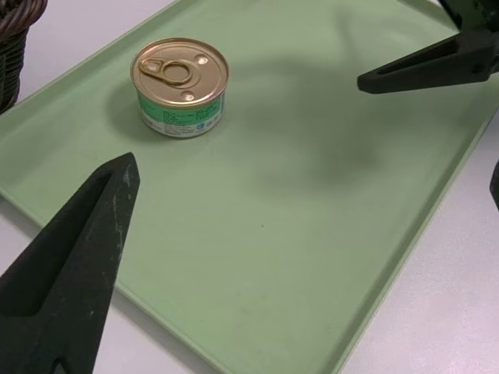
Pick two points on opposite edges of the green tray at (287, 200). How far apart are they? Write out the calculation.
Real span ≈ 27.1 cm
Opposite edges: (132, 30), (408, 252)
Apparent span = √((408 − 132)² + (252 − 30)²) = 354 px
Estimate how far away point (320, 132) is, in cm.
36.0
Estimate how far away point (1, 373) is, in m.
0.064
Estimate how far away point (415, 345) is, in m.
0.282
